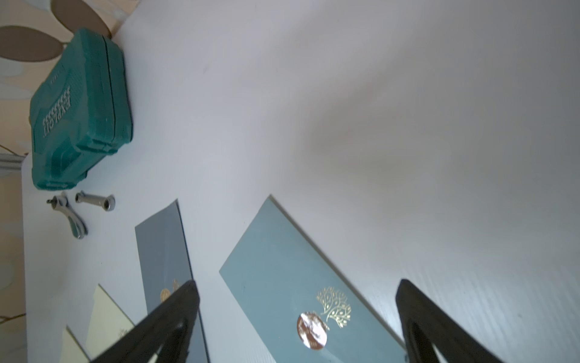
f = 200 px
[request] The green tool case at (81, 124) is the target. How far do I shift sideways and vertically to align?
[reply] Left 0.329 metres and up 0.018 metres.
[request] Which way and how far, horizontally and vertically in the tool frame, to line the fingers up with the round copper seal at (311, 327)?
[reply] Right 0.014 metres and down 0.112 metres.
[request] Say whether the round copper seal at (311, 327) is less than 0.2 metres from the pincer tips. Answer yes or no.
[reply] Yes.
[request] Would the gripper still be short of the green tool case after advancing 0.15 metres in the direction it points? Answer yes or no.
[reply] Yes.
